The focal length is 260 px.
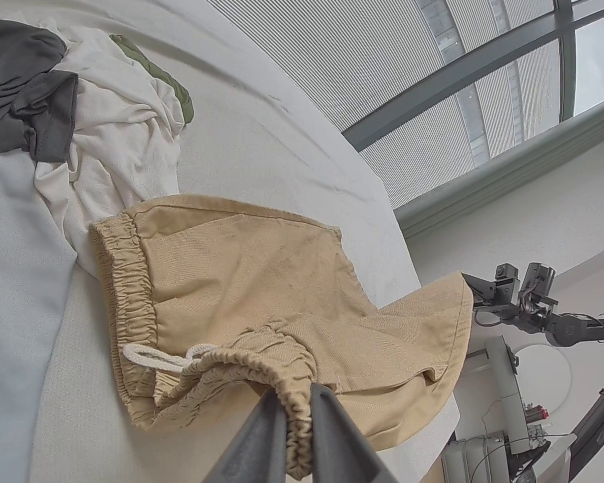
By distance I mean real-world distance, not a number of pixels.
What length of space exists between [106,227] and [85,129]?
0.283 ft

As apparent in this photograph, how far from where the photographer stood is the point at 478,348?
1.91 metres

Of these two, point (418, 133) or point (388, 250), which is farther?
point (418, 133)

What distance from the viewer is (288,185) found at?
491mm

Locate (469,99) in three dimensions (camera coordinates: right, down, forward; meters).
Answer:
(0.970, -0.827, 1.214)

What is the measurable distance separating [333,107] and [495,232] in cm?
153.3

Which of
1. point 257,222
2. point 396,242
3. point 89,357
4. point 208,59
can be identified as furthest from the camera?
point 396,242

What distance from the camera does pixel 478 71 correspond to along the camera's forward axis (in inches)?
41.09

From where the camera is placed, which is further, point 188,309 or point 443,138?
point 443,138

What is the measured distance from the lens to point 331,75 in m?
1.17

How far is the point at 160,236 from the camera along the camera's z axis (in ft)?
0.65

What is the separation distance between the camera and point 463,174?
1.65 metres

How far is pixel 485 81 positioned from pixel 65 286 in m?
1.81

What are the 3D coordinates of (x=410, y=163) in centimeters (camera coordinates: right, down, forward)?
(71.7, -51.8, 158.4)

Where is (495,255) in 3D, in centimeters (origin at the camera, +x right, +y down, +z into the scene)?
(147.7, 9.1, 166.7)

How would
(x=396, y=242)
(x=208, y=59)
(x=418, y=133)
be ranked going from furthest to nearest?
(x=418, y=133), (x=396, y=242), (x=208, y=59)

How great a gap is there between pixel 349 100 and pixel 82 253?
146.3cm

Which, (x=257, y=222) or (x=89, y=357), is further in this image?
(x=257, y=222)

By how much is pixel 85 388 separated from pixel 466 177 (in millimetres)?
2072

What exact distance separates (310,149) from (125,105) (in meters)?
0.56

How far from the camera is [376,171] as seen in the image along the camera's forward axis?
162.1 cm

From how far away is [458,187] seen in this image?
5.390 feet

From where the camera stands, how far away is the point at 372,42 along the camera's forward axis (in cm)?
105.0
